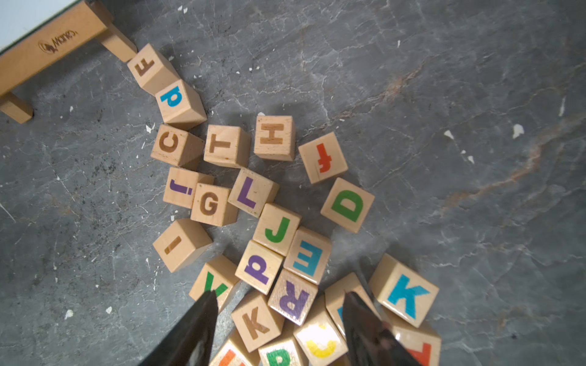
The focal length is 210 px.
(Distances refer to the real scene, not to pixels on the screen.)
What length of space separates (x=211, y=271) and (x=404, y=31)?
254 millimetres

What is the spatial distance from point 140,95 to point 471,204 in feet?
1.08

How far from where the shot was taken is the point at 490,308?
0.16 meters

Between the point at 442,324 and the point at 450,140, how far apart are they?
0.14 meters

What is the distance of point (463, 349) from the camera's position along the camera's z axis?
0.16 meters

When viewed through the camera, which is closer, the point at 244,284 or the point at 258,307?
the point at 258,307

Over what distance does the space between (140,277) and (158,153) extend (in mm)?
124

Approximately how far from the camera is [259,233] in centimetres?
16.0

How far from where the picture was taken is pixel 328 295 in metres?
0.16

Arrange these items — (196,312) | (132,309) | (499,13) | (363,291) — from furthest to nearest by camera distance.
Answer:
(132,309)
(499,13)
(363,291)
(196,312)

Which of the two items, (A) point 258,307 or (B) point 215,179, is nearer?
(A) point 258,307

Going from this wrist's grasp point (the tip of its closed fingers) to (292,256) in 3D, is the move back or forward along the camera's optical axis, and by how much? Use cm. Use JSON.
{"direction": "forward", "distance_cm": 6.0}

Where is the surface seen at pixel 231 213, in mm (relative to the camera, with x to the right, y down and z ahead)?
(-45, 25, 180)

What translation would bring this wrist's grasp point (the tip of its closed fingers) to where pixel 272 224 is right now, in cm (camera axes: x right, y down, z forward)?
(-0.9, -2.1, 6.4)

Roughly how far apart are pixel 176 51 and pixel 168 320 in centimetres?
25.8

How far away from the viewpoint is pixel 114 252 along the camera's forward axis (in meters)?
0.22

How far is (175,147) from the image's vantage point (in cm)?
17.9

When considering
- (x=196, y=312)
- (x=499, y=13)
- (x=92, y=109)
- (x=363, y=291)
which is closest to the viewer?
(x=196, y=312)

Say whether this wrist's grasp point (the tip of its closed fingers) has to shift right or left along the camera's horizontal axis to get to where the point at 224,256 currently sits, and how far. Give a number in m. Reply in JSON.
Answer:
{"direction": "left", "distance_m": 0.055}

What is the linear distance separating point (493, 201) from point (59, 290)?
0.43m

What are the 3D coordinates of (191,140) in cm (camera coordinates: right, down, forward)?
(-8.2, -3.6, 18.4)

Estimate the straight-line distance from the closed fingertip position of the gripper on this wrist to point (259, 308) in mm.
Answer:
75

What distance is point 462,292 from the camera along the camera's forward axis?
160 millimetres

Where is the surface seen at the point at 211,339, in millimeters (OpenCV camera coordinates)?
(-24, 50, 70)

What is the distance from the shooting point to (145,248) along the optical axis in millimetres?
211

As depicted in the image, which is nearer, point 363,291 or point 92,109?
point 363,291

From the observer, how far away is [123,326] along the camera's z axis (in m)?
0.21
